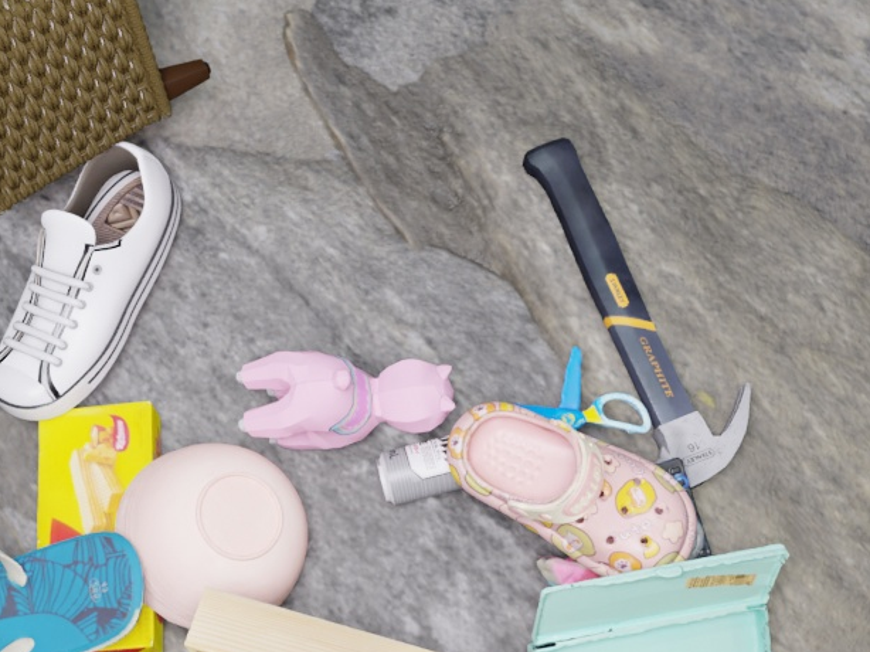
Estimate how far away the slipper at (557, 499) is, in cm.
95.3
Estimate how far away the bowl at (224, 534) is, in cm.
98.4
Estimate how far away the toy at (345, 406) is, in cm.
101.7
